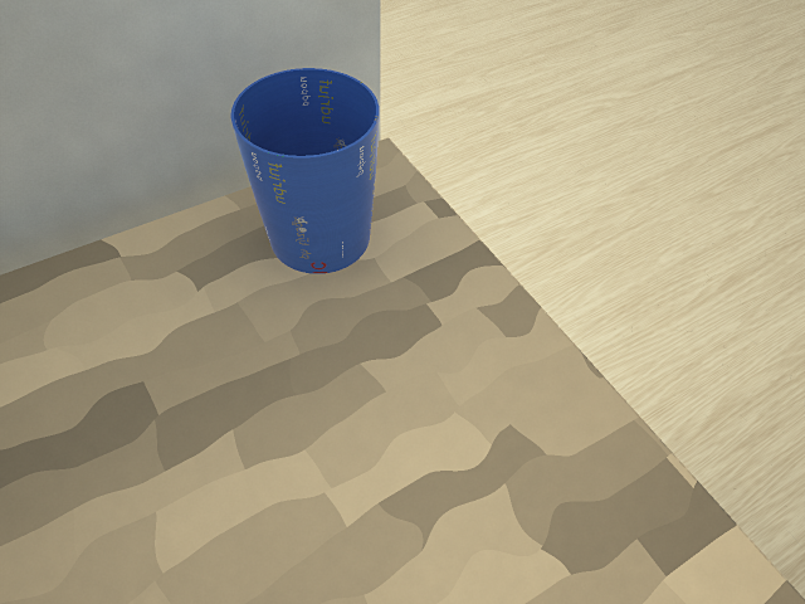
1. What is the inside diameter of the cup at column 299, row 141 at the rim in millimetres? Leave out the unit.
52
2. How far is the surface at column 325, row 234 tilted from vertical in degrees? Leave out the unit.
4
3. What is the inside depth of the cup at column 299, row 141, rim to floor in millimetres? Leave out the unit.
60
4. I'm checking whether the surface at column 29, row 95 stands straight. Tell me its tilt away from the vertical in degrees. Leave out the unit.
0
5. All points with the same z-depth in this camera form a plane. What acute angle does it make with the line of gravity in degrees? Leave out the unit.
53
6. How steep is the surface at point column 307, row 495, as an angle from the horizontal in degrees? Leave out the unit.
0
